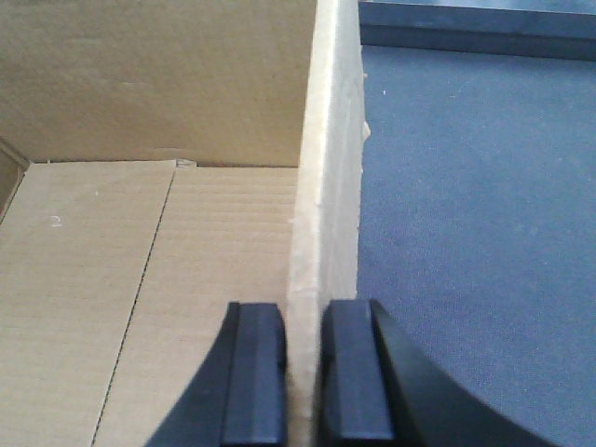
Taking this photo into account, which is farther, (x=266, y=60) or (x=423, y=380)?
(x=266, y=60)

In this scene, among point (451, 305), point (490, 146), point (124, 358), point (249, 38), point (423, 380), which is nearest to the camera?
point (423, 380)

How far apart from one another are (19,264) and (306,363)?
13.34 inches

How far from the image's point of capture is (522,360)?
48.1cm

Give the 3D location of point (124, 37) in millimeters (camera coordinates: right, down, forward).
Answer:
(-95, -94, 257)

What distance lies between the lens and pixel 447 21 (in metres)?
0.741

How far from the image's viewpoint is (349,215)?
18.2cm

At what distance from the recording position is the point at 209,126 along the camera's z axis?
32.1 cm

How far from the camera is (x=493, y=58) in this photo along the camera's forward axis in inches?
29.98

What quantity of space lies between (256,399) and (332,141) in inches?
2.79

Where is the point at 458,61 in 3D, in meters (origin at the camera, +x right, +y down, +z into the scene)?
(0.265, -0.239, 0.762)

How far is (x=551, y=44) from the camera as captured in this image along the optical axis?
73.1 centimetres

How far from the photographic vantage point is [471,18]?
0.727 m

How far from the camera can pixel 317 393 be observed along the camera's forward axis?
3.56 inches

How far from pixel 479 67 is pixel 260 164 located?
550mm

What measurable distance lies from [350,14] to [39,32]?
0.662ft

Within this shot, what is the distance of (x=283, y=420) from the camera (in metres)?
0.074

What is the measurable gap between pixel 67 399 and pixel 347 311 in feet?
0.864

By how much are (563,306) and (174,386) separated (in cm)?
43.0

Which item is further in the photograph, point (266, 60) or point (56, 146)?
point (56, 146)

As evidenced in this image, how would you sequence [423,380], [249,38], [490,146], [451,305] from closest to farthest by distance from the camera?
[423,380] → [249,38] → [451,305] → [490,146]

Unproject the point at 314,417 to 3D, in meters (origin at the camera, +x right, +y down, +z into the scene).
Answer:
(0.003, 0.040, 0.089)

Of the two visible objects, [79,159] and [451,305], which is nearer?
[79,159]
